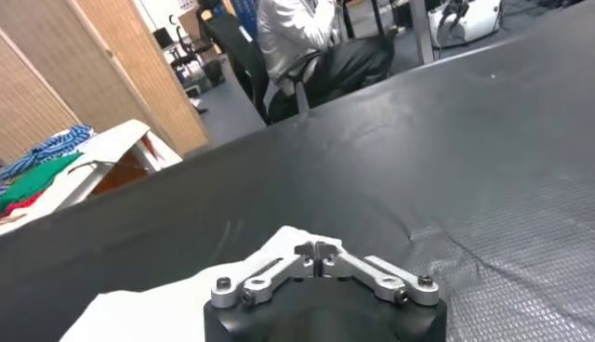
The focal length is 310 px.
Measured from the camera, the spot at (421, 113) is 15.4 inches away.
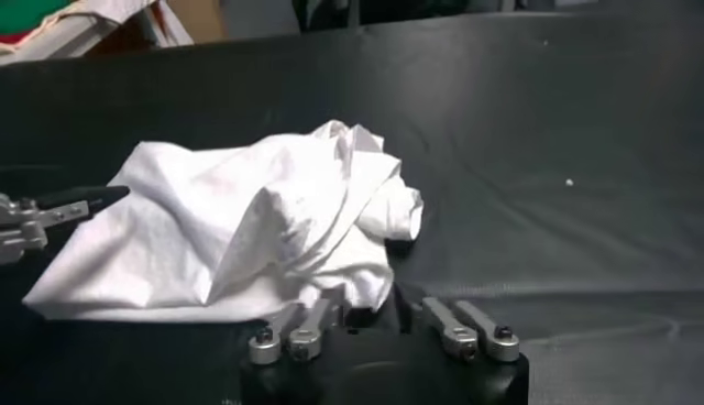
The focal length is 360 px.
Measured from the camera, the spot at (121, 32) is 40.8 inches away.
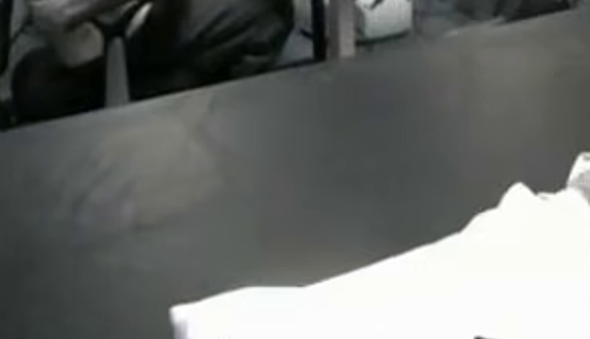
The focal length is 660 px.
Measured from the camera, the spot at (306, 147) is 20.3 inches away.
